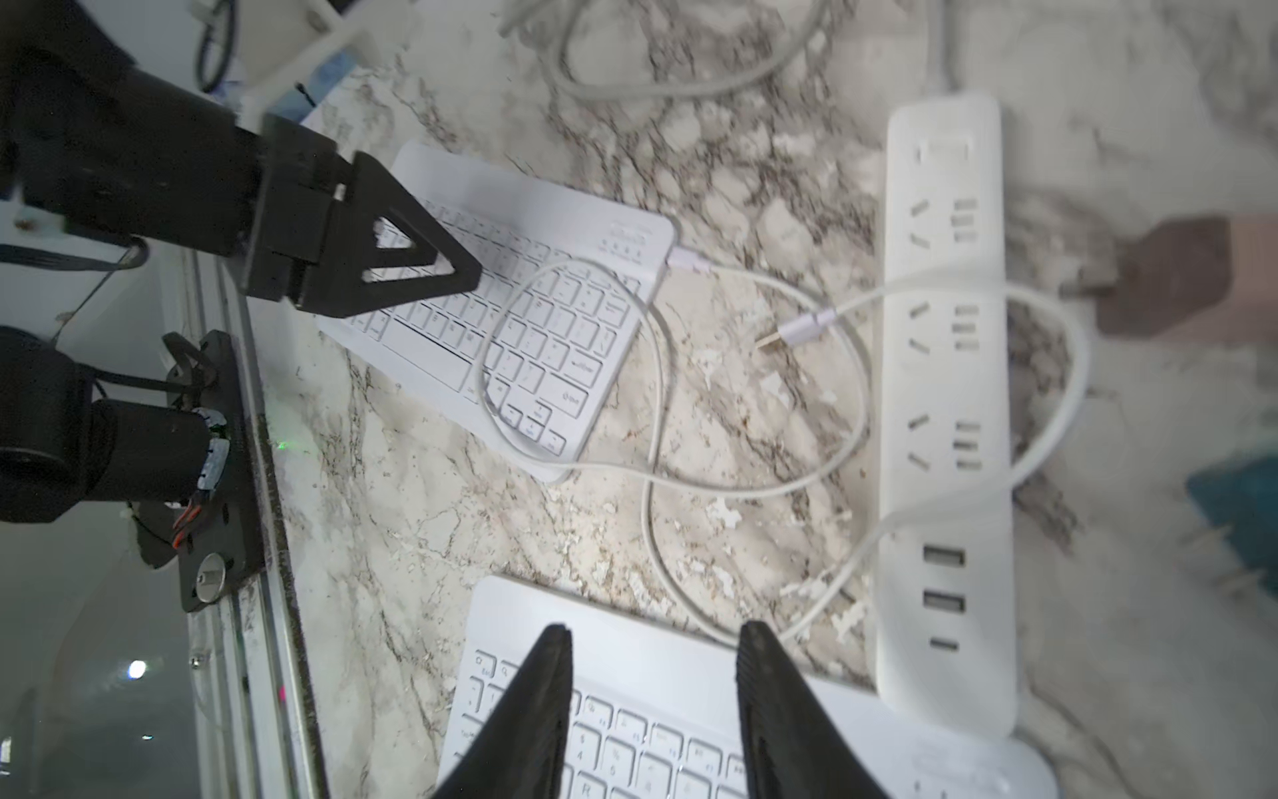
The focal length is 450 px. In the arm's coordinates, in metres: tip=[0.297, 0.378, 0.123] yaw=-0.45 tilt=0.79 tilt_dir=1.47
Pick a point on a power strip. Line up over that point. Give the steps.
Power strip: at (946, 387)
Where the gripper would land: (727, 588)
Offset right in the image ~ 0.088 m
Offset up in the image ~ 0.071 m
Image right, in the arm's axes = (cos(yaw), sin(yaw)) = (cos(-0.45), sin(-0.45)) = (0.900, -0.435)
Image up, in the arm's axes = (-sin(yaw), cos(yaw)) = (0.435, 0.900)
Move = offset right * image right + offset up * image up = 0.088 * (0.900, -0.435) + 0.071 * (0.435, 0.900) = (0.110, 0.026) m
Goal = tip + move = (0.297, 0.378) + (0.110, 0.026) = (0.407, 0.404) m
Distance to move = sqrt(0.110**2 + 0.026**2) = 0.113 m
Lined up before the move (within 0.02 m)? 0.113 >= 0.02, so no
